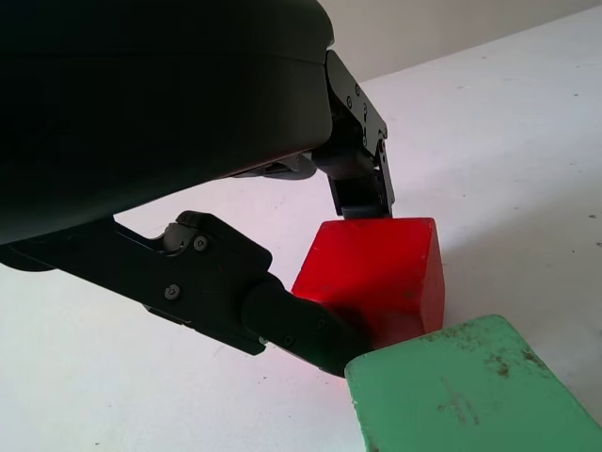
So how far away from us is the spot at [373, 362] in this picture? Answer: 0.10 m
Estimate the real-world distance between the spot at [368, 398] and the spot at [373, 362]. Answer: 0.01 m
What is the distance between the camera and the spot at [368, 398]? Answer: 0.10 m
